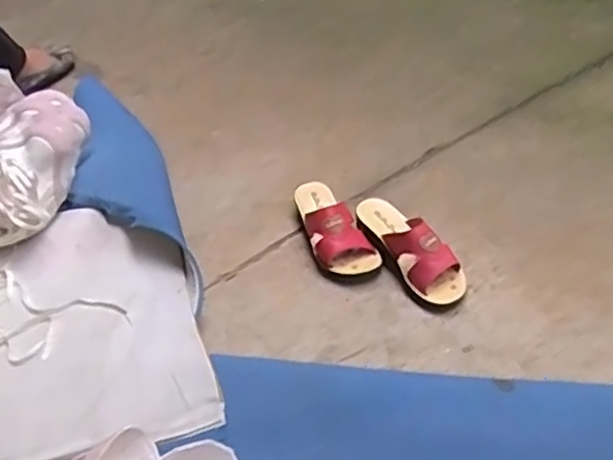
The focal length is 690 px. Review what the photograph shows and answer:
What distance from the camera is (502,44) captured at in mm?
1514

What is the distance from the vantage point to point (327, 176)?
4.021ft

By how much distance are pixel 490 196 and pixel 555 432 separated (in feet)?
1.681

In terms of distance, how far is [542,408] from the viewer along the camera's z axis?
0.741 m

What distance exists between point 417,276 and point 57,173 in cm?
59.2

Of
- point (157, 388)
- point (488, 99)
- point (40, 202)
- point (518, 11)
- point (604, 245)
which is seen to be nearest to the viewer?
point (157, 388)

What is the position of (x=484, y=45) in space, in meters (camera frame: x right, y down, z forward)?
(0.394, -0.408, 1.522)

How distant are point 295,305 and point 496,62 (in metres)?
0.779

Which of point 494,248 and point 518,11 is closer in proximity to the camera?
point 494,248

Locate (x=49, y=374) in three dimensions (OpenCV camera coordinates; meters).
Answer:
(-0.351, 0.197, 0.965)

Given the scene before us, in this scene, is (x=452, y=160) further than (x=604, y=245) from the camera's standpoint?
Yes

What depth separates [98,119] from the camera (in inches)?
52.32

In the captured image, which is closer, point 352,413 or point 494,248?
point 352,413

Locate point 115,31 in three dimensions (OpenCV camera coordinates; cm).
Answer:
(-46.9, -48.8, 172.7)

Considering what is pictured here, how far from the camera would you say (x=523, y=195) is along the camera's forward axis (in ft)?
3.753

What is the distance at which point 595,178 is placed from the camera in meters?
1.147

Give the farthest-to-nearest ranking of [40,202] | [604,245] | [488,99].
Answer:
[488,99] > [40,202] > [604,245]

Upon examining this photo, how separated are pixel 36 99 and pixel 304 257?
545mm

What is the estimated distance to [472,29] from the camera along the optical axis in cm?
158.0

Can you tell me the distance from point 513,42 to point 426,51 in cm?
19.6

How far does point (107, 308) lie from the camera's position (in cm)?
101.4

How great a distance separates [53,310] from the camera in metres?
1.031

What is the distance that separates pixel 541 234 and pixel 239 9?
97.3 centimetres
